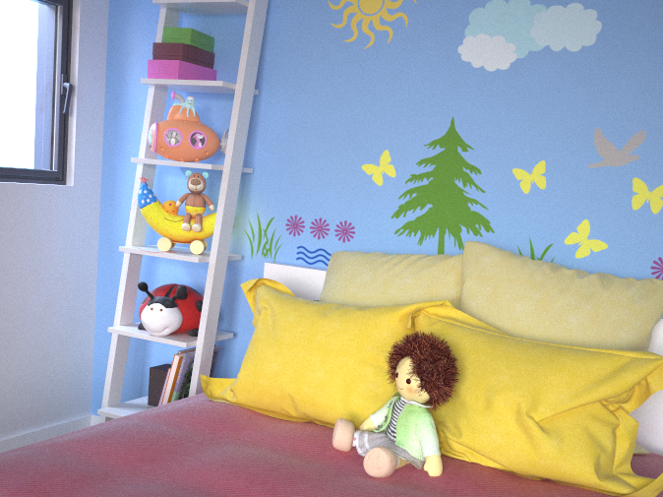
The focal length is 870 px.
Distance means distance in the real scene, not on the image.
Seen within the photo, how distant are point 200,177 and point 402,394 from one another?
1288 mm

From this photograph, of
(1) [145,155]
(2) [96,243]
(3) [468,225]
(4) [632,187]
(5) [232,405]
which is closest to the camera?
(5) [232,405]

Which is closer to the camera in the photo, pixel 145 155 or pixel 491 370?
pixel 491 370

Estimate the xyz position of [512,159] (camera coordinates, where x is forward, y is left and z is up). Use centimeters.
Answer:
(271, -55, 27)

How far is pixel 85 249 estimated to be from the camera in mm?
3401

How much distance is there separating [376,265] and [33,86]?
1.46m

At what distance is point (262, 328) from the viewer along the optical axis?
94.7 inches

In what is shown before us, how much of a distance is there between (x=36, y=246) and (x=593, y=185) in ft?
6.36

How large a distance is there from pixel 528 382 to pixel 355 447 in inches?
16.9

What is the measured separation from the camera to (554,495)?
188 centimetres

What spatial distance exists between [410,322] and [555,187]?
28.8 inches

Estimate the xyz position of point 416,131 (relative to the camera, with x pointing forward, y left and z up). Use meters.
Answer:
(2.85, -0.27, 0.37)

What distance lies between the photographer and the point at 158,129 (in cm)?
297

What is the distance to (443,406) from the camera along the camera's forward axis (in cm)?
212

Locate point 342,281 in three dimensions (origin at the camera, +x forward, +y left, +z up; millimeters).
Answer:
(2668, -34, -103)

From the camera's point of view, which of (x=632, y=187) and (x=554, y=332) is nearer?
(x=554, y=332)

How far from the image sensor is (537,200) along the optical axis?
268 centimetres

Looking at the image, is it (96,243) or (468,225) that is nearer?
(468,225)

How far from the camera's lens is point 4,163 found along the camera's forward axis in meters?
3.09

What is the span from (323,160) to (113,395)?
1.11 meters

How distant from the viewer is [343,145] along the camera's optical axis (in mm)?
2968

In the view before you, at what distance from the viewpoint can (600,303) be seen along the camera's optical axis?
2319 mm

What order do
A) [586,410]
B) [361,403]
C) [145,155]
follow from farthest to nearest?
[145,155], [361,403], [586,410]
